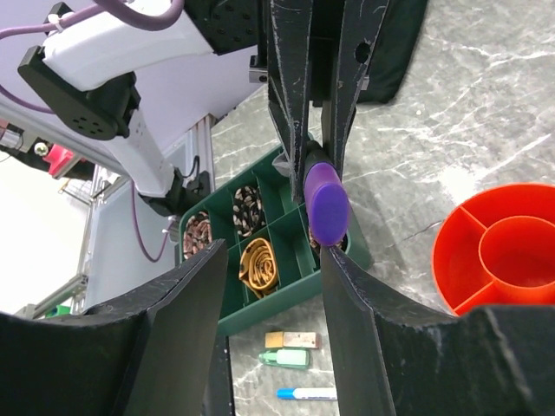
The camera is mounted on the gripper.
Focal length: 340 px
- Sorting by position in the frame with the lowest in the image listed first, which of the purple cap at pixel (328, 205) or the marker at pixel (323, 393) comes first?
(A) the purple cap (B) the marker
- B
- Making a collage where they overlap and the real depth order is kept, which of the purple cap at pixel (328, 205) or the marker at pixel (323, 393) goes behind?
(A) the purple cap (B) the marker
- B
